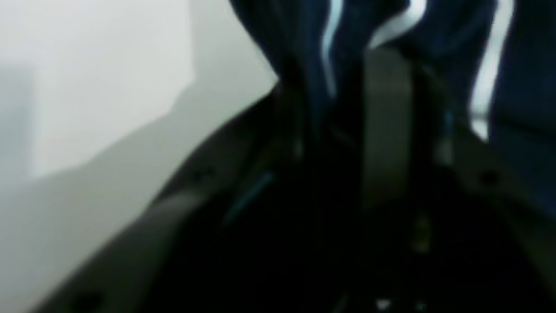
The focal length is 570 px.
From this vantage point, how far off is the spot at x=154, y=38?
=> About 13.6 cm.
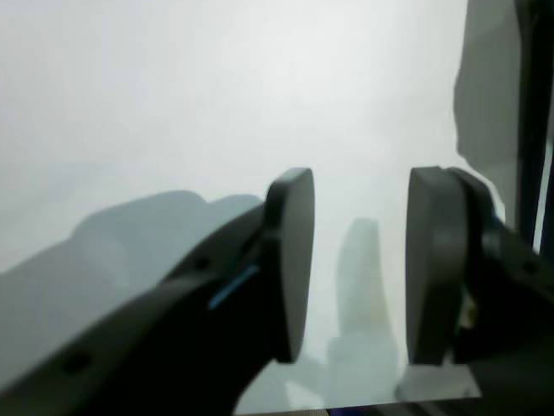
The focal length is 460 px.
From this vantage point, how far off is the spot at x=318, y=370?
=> About 23.1 cm.
